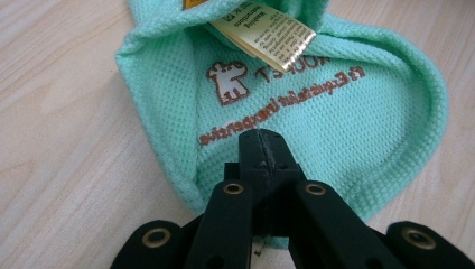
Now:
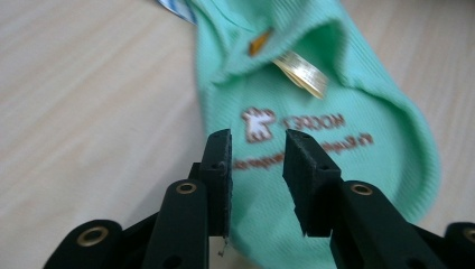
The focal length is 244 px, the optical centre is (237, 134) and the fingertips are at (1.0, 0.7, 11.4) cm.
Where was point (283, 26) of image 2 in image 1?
out of view
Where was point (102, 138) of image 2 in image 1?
[70, 79]
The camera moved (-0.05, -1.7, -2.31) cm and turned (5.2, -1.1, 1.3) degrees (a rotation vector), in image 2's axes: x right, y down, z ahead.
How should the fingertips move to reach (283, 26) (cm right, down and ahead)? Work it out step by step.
Match in image 1: out of view, so can't triangulate
Estimated depth ≈ 16.1 cm
Right of the camera = (x - centre x) × depth / focal length = (283 - 237) × 16.1 / 244 = 3.0 cm
Down from the camera = (y - centre y) × depth / focal length = (26 - 134) × 16.1 / 244 = -7.1 cm
From the fingertips = (right, down, depth) - fingertips = (3.0, -7.1, 16.1) - (1.0, 0.7, 11.4) = (2.0, -7.8, 4.7) cm
Between the fingers? no
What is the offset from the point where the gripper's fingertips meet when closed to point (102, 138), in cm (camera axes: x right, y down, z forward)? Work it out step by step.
Match in image 1: (70, 79)
Lens distortion: small
Corrected for the turn = (70, 79) rotated by (-5.2, 1.1, -1.3) degrees = (78, 106)
Disparity in y = 106 - 138 = -32 px
Pixels from centre = 106 - 134 = -28 px
Depth = (focal length × move down - pixels from centre × move ahead) / disparity = (244 × (-1.7) - (-28) × (-2.31)) / (-32) = (-414.8 - 64.68) / (-32) = -479.48 / (-32) = 15.0 cm
Right of the camera = (x - centre x) × depth / focal length = (102 - 237) × 15.0 / 244 = -8.3 cm
Down from the camera = (y - centre y) × depth / focal length = (138 - 134) × 15.0 / 244 = 0.2 cm
From the fingertips = (right, down, depth) - fingertips = (-8.3, 0.2, 15.0) - (1.0, 0.7, 11.4) = (-9.3, -0.5, 3.6) cm
Between the fingers? no
